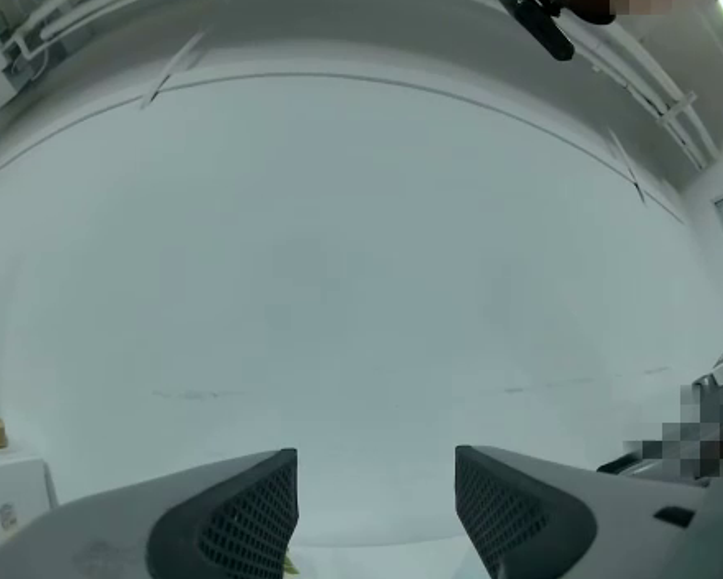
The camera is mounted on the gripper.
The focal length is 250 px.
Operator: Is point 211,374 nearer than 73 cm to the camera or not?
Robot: Yep.
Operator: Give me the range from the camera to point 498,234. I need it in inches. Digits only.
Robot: 25.3
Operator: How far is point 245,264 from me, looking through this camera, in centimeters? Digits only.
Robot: 53.5
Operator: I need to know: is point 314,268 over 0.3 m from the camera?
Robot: Yep.
